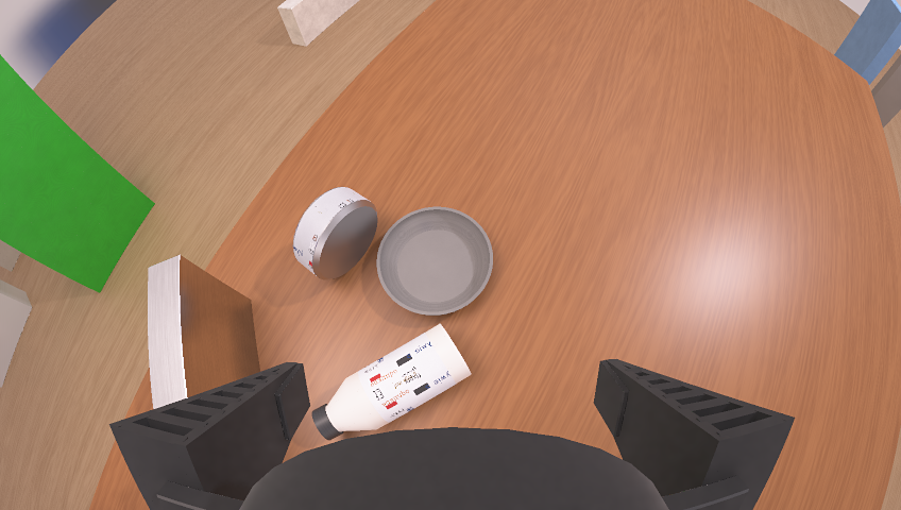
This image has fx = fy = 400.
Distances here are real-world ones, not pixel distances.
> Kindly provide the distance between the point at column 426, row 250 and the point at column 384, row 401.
15.7 cm
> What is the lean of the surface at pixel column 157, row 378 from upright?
90 degrees
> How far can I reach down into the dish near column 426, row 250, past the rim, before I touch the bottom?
1.7 cm
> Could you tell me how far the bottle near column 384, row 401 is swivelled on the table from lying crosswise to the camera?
31 degrees
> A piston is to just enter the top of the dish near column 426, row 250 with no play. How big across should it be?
10.3 cm
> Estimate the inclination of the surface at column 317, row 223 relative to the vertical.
76 degrees
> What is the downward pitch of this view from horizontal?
67 degrees
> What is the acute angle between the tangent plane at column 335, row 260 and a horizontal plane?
90 degrees
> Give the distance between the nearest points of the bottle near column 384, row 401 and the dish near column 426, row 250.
1.0 cm
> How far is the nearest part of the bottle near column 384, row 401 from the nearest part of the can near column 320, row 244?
8.9 cm
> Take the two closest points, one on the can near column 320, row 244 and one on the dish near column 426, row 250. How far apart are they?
1.1 cm
